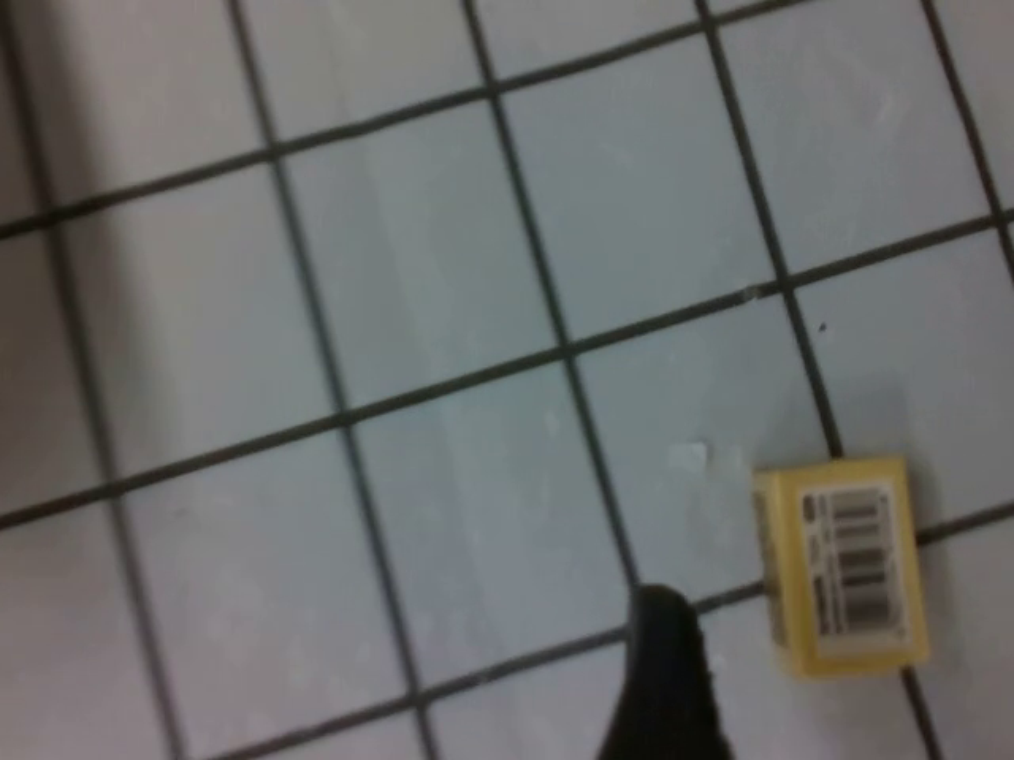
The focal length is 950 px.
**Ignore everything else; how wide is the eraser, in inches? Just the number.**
1.0

